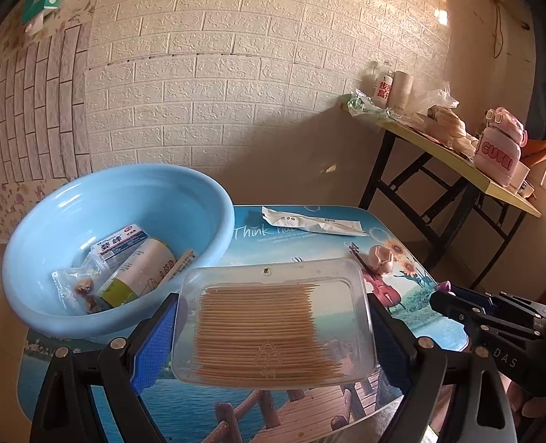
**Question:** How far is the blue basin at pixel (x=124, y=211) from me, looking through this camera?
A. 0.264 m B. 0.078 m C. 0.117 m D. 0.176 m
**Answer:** A

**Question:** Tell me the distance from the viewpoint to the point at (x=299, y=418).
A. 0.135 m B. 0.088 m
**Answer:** A

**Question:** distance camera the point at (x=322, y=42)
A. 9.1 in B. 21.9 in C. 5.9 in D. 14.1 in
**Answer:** B

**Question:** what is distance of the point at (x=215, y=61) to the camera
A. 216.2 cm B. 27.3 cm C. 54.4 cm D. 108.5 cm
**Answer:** C

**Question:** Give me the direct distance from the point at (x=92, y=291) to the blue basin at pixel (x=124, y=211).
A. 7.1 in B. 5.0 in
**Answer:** B

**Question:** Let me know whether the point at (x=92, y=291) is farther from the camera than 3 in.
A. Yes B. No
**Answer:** A

